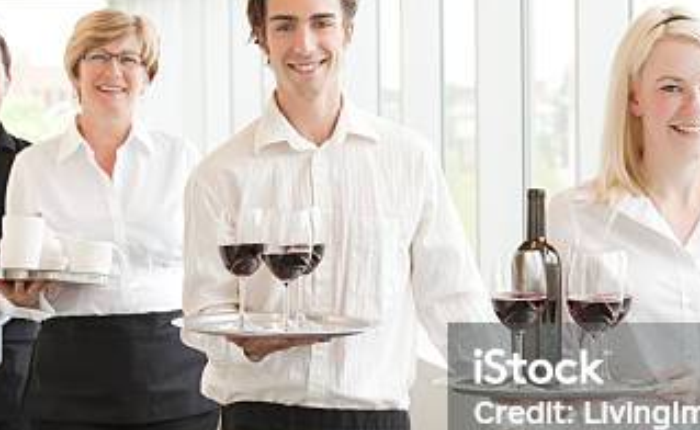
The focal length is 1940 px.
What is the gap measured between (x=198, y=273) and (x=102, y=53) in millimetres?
1257

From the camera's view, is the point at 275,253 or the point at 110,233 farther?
the point at 110,233

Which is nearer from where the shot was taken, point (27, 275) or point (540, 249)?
point (540, 249)

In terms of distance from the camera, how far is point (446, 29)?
8.43 metres

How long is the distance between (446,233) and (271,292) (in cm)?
36

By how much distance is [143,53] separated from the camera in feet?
16.0

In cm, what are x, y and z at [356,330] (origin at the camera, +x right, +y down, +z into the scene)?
(1, 20, 342)

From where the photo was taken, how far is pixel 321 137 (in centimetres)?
371

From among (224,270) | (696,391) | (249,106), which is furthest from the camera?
(249,106)

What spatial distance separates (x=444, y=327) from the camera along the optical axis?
3.65 m

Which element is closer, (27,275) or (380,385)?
(380,385)

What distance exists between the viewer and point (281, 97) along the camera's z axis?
368cm

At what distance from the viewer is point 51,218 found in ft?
15.9

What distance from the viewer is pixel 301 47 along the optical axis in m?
3.60

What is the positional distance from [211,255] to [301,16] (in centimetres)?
49

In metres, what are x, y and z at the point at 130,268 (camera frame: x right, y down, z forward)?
(-0.54, 0.13, 4.78)

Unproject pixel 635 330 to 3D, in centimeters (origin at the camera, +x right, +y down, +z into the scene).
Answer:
(50, 20, 337)

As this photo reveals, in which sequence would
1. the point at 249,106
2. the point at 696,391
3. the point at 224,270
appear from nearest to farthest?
the point at 696,391 < the point at 224,270 < the point at 249,106

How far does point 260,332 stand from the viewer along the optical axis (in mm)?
3382

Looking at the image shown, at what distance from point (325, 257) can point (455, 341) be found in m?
0.29

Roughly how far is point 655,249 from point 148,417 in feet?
5.44

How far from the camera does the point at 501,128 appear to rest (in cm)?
752

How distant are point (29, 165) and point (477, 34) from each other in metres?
3.04
